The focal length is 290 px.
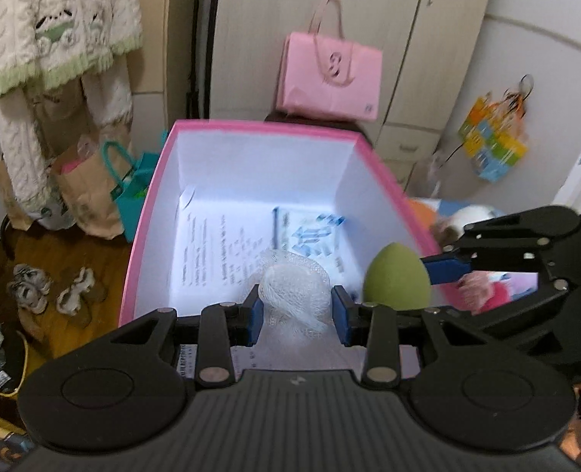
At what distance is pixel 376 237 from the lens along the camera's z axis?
27.3 cm

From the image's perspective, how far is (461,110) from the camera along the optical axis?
102.2 centimetres

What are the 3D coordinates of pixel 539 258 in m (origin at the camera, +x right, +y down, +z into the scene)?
(0.136, 0.014, 0.112)

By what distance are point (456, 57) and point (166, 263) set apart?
127.0cm

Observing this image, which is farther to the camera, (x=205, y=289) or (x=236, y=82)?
(x=236, y=82)

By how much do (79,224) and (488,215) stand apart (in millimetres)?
1125

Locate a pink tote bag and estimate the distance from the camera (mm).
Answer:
(331, 79), 786 mm

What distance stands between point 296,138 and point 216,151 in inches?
3.46

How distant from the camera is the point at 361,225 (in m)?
0.301

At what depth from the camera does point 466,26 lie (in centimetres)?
75.3

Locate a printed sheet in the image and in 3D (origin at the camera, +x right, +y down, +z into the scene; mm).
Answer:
(212,249), at (-81, 15, 292)

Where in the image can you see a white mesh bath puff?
[295, 291]

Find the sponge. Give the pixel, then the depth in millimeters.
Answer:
[396, 278], 134 millimeters

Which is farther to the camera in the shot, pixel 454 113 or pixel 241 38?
pixel 454 113

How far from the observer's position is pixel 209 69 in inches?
24.53

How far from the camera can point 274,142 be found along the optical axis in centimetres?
29.4

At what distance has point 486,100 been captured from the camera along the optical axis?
774 mm

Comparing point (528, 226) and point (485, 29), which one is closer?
point (528, 226)

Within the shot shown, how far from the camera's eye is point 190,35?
0.890 m

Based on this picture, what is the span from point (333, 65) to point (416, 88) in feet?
1.418

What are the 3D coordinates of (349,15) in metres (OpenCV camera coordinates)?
(0.191, -0.728, 0.722)

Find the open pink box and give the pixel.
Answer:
(147,203)
